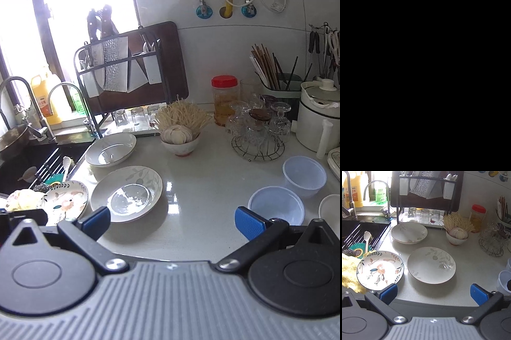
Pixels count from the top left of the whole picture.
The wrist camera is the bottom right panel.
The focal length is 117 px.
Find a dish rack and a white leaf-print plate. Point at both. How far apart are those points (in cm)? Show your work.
Dish rack: pixel (426, 178), depth ≈ 46.3 cm
White leaf-print plate: pixel (431, 265), depth ≈ 47.4 cm
Gap in the image plane ≈ 41.2 cm
Depth gap = 47.4 − 46.3 = 1.1 cm
Total distance = √(gap in the image plane² + depth gap²) = √(41.2² + 1.1²) = 41.2 cm
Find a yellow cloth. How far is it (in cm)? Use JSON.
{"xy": [343, 269], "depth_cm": 37.0}
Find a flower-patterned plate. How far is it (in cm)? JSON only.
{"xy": [380, 269], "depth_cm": 42.0}
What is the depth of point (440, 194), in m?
0.551
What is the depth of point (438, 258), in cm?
50.1
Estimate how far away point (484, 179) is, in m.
0.560
